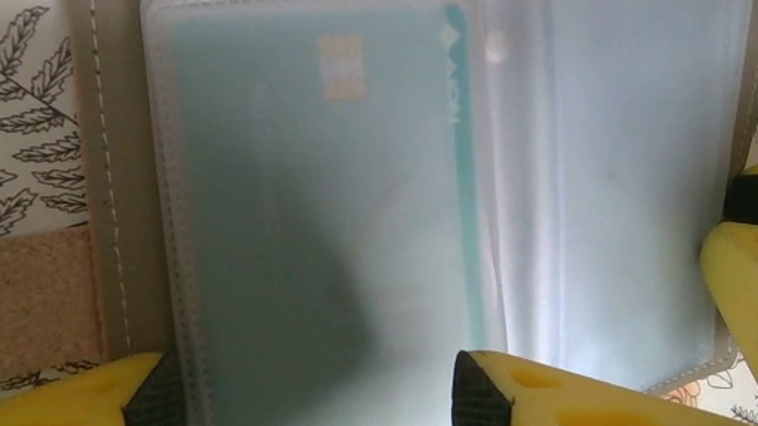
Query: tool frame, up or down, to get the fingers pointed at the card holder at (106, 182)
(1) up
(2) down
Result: (1) up
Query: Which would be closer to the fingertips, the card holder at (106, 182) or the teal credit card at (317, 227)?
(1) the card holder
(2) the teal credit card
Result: (2) the teal credit card
